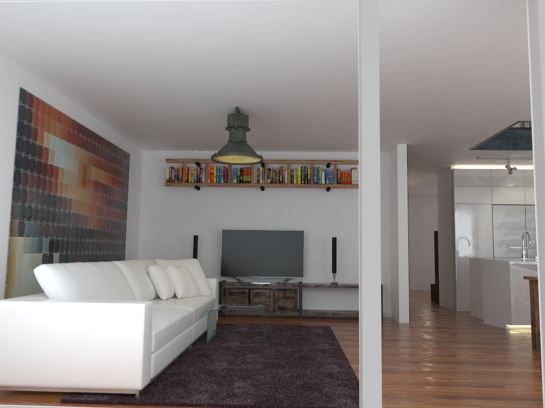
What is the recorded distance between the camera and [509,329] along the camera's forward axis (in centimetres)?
605

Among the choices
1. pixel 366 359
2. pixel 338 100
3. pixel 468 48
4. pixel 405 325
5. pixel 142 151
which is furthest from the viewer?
pixel 142 151

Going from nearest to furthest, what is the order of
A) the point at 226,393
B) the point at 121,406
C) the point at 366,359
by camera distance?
the point at 366,359 < the point at 121,406 < the point at 226,393

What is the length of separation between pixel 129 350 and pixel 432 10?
2901 millimetres

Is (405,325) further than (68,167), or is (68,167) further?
(405,325)

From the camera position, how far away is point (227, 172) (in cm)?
730

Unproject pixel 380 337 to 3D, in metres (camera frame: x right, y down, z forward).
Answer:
(0.50, 0.62, 2.18)

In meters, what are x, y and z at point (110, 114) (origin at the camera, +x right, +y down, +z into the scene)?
(-1.89, -1.04, 5.49)

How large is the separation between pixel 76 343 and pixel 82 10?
2162mm

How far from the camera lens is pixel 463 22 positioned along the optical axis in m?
3.19

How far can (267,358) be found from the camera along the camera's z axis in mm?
4091

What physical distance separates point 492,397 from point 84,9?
372cm

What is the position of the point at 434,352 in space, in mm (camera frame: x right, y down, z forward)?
(1562, 1434, 4550)

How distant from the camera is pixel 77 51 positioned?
3.76 m

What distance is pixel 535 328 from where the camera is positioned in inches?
187

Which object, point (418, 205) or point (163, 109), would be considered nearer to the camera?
point (163, 109)

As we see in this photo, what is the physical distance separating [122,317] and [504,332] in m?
4.84

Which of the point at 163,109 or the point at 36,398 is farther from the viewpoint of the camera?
the point at 163,109

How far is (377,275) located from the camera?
2206 mm

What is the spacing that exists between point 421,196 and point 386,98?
843 cm

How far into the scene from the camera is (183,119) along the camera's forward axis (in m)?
5.66

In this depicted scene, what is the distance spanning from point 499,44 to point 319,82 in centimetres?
151

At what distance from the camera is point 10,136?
3948mm
